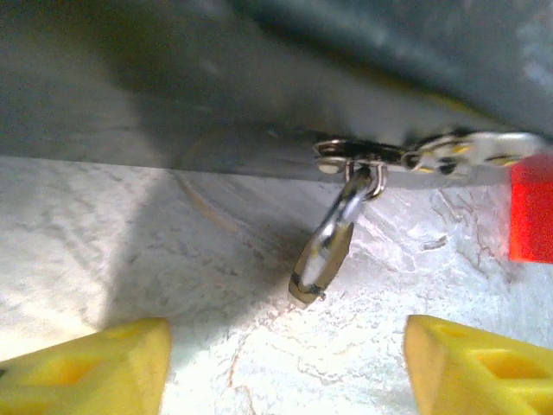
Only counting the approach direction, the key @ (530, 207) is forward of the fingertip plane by 15 centimetres.
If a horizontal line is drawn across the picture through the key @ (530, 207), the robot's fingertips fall below it.
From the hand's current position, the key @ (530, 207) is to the right.
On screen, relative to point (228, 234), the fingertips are lower.
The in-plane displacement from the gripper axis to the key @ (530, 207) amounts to 17 centimetres to the right and 3 centimetres down.
